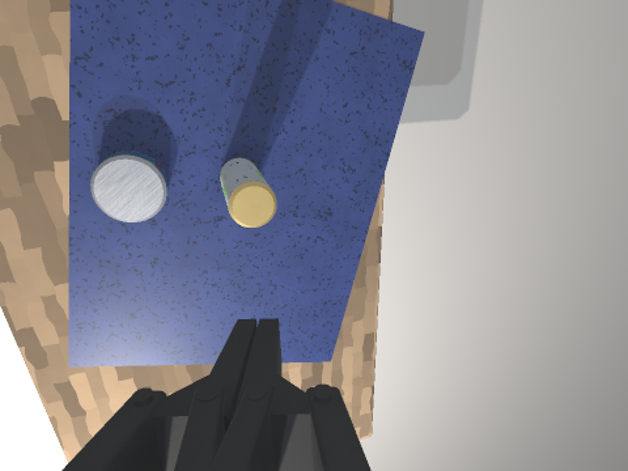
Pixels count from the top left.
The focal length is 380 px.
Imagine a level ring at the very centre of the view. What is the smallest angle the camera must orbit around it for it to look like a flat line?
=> 61 degrees.
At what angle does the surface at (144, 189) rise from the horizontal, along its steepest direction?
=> 0 degrees.
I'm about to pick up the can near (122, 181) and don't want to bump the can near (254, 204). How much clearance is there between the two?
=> 2.6 inches.
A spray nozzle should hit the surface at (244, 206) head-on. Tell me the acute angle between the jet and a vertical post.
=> 0 degrees.
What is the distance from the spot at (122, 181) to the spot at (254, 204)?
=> 6.9 inches.
